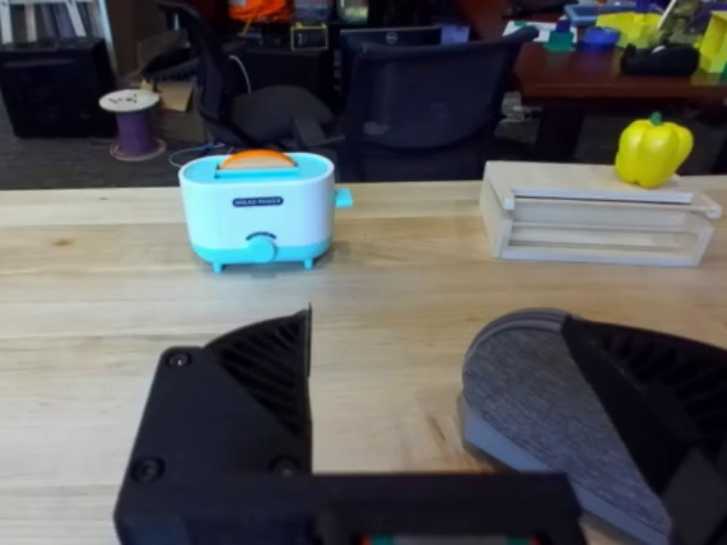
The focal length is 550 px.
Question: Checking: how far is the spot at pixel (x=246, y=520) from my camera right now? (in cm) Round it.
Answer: Roughly 9 centimeters.

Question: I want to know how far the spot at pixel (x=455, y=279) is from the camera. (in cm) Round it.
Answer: Somewhere near 48 centimeters.

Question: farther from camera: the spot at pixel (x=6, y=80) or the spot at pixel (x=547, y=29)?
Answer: The spot at pixel (x=6, y=80) is more distant.

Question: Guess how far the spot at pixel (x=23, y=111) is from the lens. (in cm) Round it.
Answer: 273 centimeters, roughly.

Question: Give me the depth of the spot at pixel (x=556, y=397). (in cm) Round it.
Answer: Approximately 32 centimeters.

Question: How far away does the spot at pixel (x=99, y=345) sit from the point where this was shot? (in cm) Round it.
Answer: It's roughly 41 centimeters from the lens.

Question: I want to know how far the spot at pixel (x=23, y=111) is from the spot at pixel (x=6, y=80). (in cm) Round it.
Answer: Just about 16 centimeters.

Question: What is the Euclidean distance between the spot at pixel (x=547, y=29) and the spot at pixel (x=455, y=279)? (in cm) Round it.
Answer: I get 167 centimeters.

